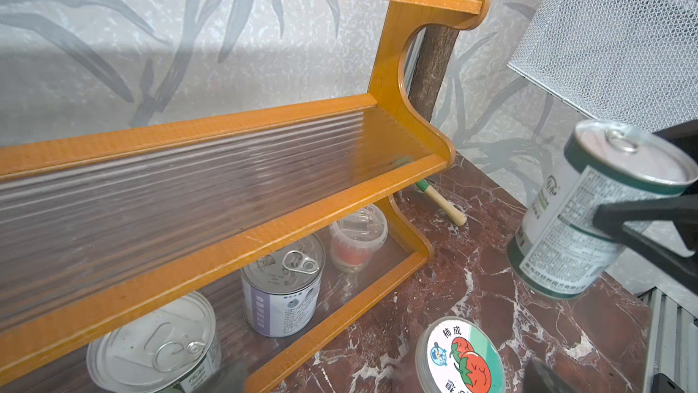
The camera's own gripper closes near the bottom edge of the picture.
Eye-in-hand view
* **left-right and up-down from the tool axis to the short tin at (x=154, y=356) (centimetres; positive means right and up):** [-16, -9]
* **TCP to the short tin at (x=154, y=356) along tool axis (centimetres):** 8
